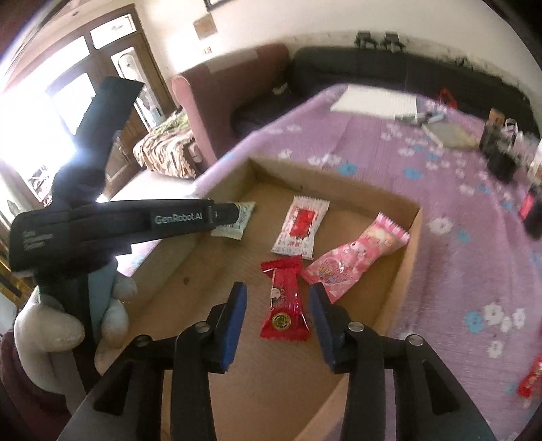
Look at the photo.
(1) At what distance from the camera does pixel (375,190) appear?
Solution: Depth: 0.171 metres.
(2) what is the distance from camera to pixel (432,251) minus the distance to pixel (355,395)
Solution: Around 0.113 metres deeper.
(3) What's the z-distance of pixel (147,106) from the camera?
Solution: 2.140 metres, roughly.
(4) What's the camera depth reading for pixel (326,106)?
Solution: Maybe 0.388 metres.
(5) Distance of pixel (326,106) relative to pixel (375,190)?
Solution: Best guess: 0.323 metres.
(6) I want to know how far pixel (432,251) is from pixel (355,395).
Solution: Around 0.171 metres, point to point.
